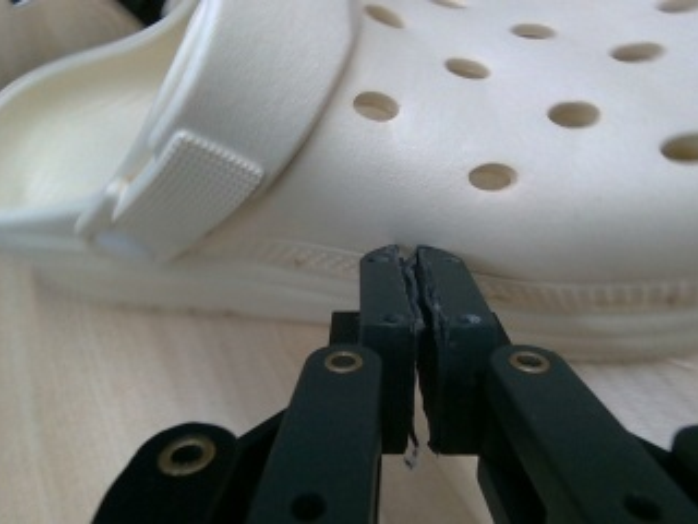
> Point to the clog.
<566, 164>
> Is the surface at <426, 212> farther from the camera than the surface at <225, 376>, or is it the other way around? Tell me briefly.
The surface at <225, 376> is deeper.
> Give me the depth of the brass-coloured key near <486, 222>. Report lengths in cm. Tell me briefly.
I don't see a brass-coloured key.
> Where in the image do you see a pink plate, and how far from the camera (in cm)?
I can't answer that: there isn't a pink plate in the photo.
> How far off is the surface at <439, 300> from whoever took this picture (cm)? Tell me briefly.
About 8.4 centimetres from the camera.
